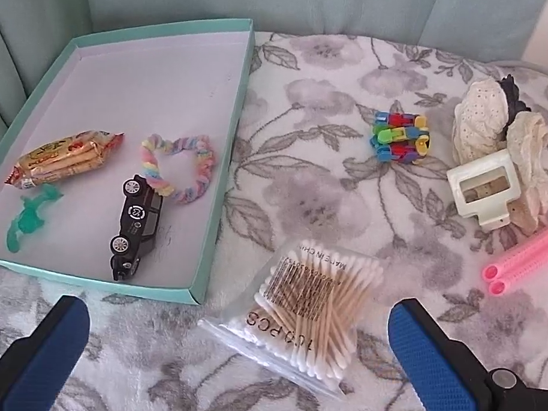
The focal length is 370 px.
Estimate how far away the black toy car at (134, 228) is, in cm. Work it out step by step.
True size ≈ 2.4 cm
Edge pixels: (120, 226), (156, 233)
Apparent size = √((156 − 120)² + (233 − 226)²) = 37 px
Depth = focal length × true size / apparent size = 370 × 2.4 / 37 = 24.0 cm
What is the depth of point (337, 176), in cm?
27.3
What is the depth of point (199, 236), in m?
0.259
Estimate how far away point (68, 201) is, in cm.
29.5
